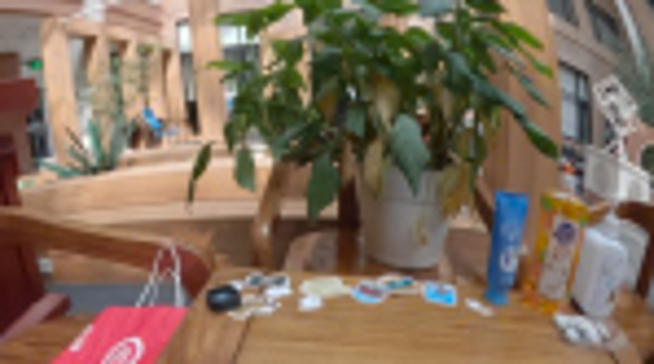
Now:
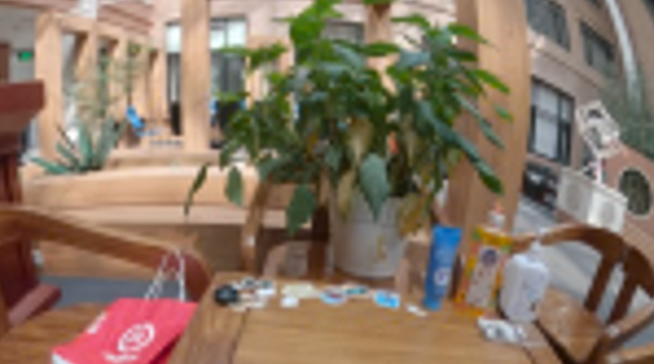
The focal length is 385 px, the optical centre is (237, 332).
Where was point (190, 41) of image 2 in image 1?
[200, 36]
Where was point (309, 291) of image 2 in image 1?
[336, 287]
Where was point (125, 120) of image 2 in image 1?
[141, 121]
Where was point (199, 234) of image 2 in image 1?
[216, 230]
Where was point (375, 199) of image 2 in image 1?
[411, 169]
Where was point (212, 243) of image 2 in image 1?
[229, 238]
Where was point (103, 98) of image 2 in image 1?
[117, 101]
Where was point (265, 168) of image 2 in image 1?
[278, 147]
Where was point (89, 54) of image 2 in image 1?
[100, 58]
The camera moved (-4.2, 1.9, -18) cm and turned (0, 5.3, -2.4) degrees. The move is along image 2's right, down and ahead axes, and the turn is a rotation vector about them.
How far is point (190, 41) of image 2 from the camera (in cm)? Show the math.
In image 1: (200, 36)
Lens distortion: too large to triangulate
Depth ≈ 354.7 cm
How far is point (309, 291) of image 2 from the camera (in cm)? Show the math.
In image 1: (336, 287)
Lens distortion: small
Without the rotation = (336, 287) rotated by (0, -5.3, 2.4) degrees = (301, 291)
Shift in x = 301 - 309 = -8 px, too small to triangulate
Depth ≈ 70.9 cm
